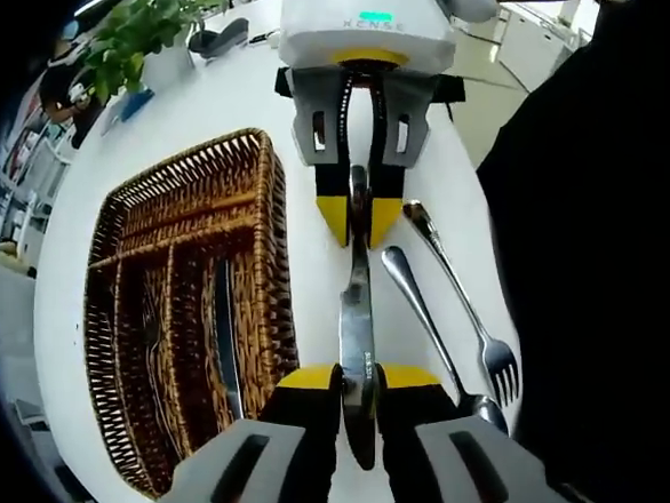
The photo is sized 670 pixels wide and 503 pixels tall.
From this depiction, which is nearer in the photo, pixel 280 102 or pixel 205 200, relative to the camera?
pixel 205 200

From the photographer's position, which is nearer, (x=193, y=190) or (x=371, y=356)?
(x=371, y=356)

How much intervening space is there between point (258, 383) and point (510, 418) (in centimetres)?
21.5

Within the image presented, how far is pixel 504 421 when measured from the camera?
12.4 cm

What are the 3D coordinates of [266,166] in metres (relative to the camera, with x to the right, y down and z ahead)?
(-0.052, -0.065, 0.172)

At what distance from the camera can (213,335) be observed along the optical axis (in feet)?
0.577

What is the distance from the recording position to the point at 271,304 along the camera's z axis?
0.146m

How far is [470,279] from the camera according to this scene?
0.174 metres

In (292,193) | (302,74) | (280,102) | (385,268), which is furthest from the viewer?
(280,102)

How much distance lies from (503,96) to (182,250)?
7.148ft

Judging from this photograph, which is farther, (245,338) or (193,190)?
(193,190)

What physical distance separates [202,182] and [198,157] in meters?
0.035

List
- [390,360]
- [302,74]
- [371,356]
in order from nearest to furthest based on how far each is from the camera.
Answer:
[302,74] < [371,356] < [390,360]

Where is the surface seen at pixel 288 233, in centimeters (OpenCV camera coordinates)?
(-4.0, -1.5, 20.5)

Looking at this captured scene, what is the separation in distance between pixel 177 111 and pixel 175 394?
1.469 ft

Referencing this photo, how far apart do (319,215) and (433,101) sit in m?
0.130

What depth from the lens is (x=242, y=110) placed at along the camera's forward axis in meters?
0.279

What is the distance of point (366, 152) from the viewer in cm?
22.6

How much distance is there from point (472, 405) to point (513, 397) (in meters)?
0.044

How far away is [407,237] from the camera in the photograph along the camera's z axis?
19.2 cm

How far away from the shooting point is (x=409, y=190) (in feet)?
0.677

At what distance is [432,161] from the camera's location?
0.706 ft

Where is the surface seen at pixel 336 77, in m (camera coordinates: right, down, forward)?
(-0.001, -0.092, 0.103)
